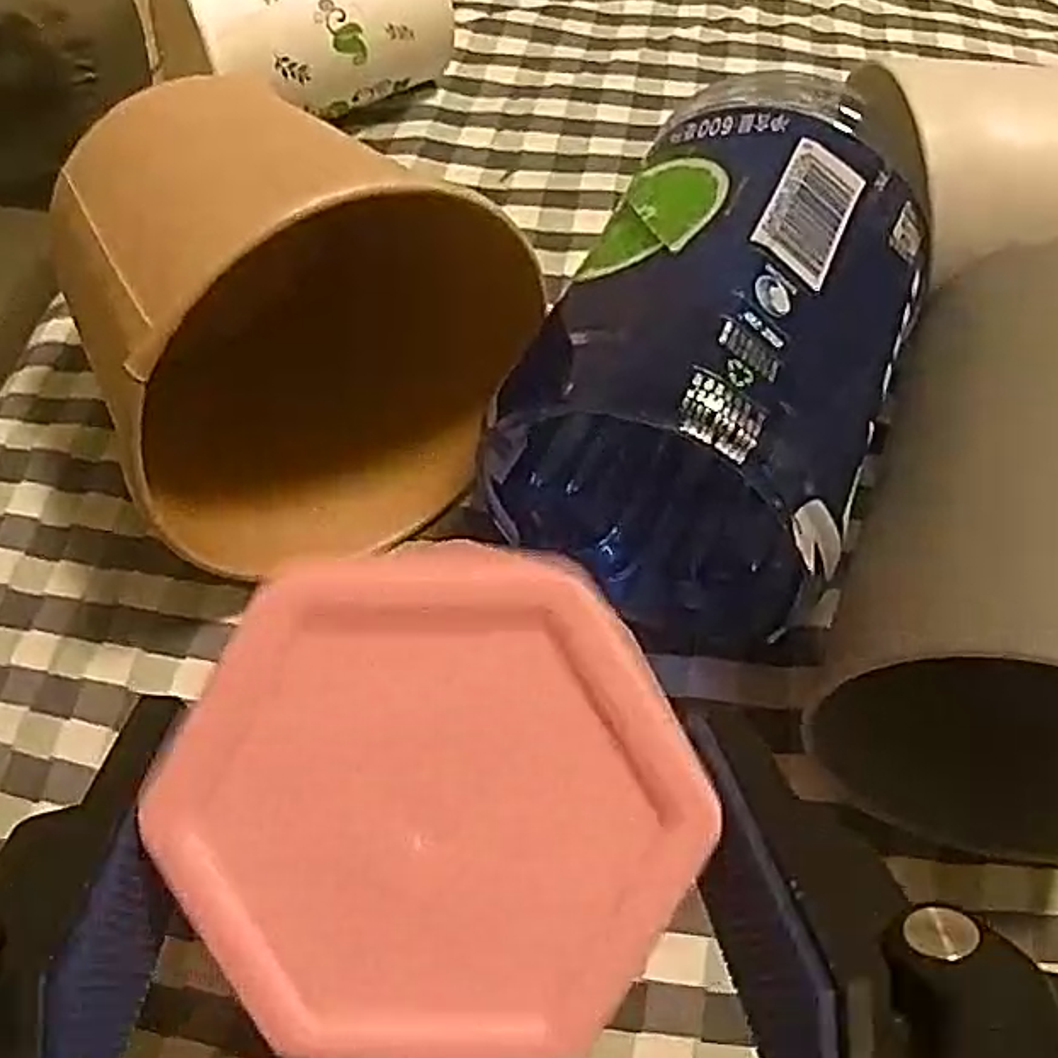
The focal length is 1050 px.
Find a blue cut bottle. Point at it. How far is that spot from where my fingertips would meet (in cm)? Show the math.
Where the fingertips would meet: pixel (454, 739), depth ≈ 12.9 cm
Blue cut bottle: pixel (737, 366), depth ≈ 16.2 cm
Ahead = object depth - fingertip depth = 16.2 - 12.9 = 3.3 cm
Right of the fingertips ≈ 4.5 cm
Down from the fingertips ≈ -5.0 cm
Straight-line distance = √(ahead² + right² + down²) = √(3.3² + 4.5² + (-5.0)²) = 7.5 cm
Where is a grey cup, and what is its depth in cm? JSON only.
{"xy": [1043, 502], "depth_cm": 13.8}
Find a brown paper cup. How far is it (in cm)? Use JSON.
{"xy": [278, 366], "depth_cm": 25.6}
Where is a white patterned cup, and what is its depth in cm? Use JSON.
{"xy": [312, 17], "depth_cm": 28.1}
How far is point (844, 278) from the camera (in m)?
0.179
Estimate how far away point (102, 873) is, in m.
0.084
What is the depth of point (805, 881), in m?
0.082
